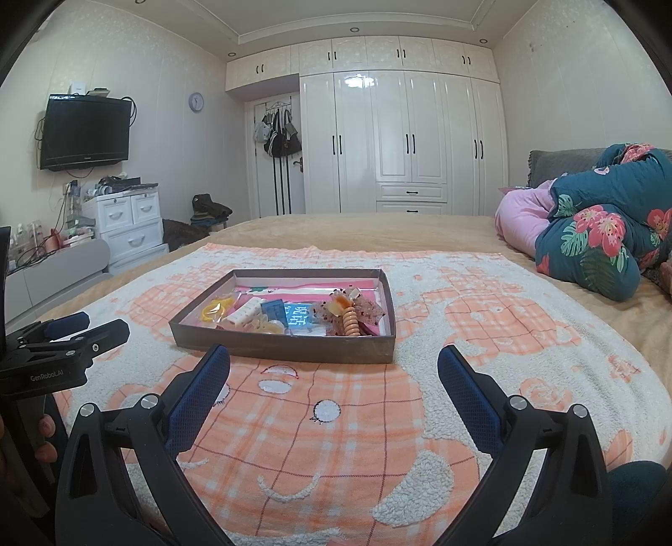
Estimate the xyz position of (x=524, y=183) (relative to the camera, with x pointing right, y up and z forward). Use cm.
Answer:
(201.2, 96.9, 203.4)

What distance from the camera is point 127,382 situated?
21.9cm

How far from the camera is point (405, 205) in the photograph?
105.04 inches

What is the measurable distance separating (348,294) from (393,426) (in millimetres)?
204

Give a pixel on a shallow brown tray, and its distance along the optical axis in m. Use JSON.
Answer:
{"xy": [282, 346], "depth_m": 0.287}

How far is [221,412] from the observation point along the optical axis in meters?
0.204

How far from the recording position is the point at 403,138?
7.963 ft

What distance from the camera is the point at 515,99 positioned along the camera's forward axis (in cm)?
173.2

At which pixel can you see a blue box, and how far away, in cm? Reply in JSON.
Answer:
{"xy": [274, 311], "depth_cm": 33.9}

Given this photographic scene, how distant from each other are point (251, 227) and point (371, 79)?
7.478 feet

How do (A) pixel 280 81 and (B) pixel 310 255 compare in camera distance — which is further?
(A) pixel 280 81

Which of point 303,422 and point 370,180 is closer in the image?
point 303,422

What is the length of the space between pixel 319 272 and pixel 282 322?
0.566ft

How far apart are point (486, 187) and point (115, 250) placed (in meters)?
3.401

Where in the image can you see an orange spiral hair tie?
(351,322)

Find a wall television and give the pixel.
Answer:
[86, 132]

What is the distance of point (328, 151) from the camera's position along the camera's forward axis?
261.6cm

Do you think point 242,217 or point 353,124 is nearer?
point 353,124

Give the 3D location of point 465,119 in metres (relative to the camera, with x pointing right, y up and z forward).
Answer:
(1.472, 1.743, 2.199)

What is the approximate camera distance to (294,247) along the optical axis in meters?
0.826

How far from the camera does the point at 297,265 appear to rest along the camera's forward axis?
2.100 feet
